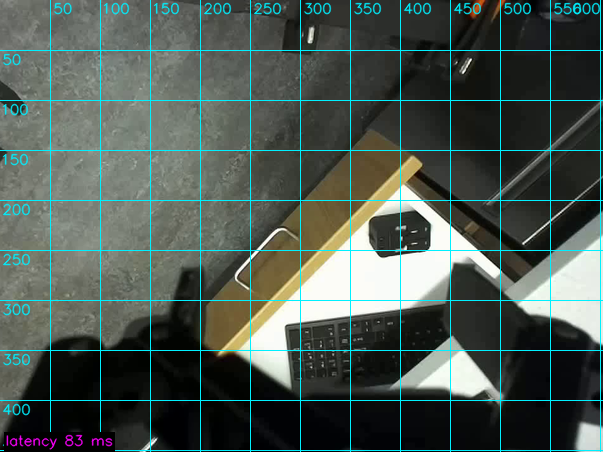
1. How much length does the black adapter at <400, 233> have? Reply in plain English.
0.088m, roughly.
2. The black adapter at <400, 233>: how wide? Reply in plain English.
Just about 0.062m.
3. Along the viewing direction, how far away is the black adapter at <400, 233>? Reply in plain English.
I'd say 0.652m.
